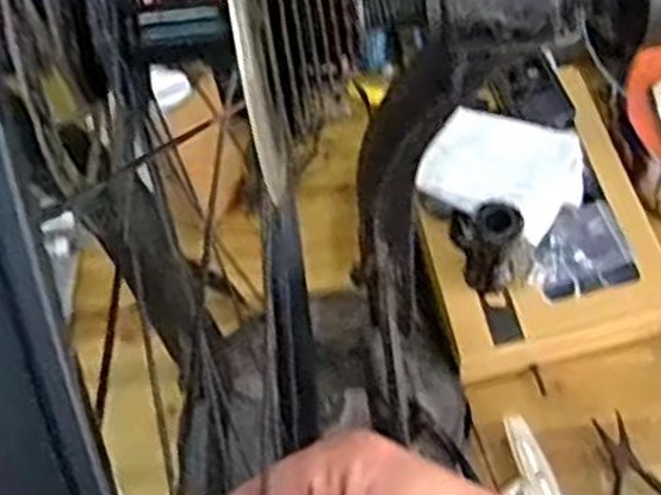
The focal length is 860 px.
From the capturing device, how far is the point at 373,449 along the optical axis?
12.07 inches

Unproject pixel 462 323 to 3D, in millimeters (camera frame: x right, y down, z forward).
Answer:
(124, 70, 790)

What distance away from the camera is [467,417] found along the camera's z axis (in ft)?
2.60

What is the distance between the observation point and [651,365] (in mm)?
822

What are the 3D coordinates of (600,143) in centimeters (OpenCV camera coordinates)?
(28.8, -11.1, 88.3)

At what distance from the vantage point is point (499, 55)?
0.37 meters

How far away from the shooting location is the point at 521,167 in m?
0.82

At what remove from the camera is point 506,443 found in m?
0.79

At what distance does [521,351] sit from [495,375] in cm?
3.2

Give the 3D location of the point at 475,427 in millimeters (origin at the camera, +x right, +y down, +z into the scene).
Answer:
(137, 166, 799)

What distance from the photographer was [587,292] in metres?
0.80

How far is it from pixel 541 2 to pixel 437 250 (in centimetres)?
49.8

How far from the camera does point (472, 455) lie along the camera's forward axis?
0.78m

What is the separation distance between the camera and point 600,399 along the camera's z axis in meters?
0.82
